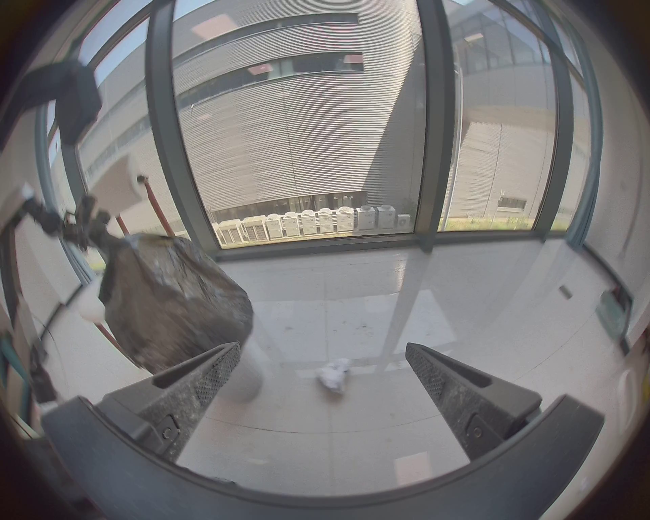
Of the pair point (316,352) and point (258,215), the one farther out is point (258,215).
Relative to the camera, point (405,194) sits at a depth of 1003 mm.
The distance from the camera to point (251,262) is 1094 mm.
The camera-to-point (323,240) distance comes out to 1121 mm.
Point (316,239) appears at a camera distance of 1142 mm.
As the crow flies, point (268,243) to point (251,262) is 179 mm.
